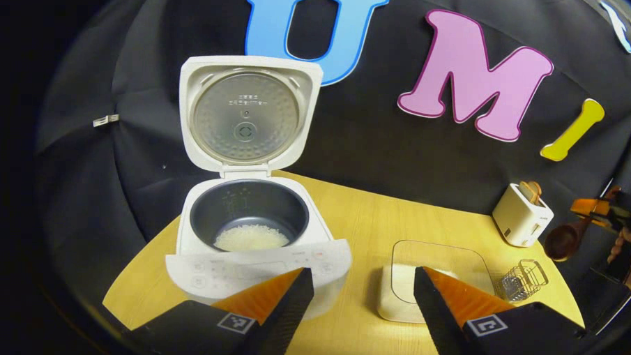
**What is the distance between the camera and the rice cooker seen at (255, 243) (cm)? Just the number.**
42.5

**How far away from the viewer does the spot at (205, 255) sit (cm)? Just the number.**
22.1

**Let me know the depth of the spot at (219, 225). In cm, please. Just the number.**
42.8

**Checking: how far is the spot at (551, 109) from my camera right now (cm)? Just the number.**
30.1

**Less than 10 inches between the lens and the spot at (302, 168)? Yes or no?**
No.

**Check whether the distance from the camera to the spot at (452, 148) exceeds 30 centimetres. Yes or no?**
Yes.

